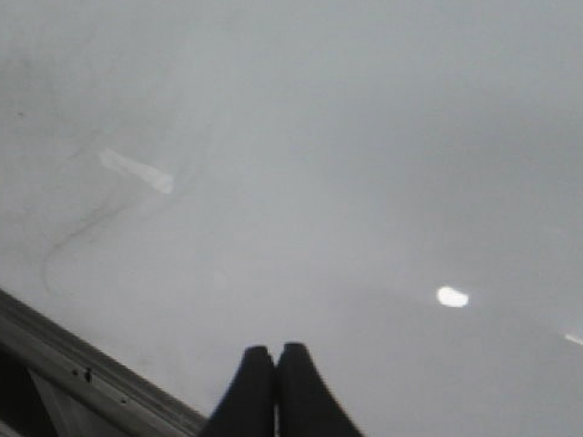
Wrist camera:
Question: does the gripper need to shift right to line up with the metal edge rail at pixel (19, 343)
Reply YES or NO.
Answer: NO

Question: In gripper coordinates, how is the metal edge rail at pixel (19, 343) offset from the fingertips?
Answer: left by 9.9 cm, down by 5.1 cm and forward by 10.2 cm

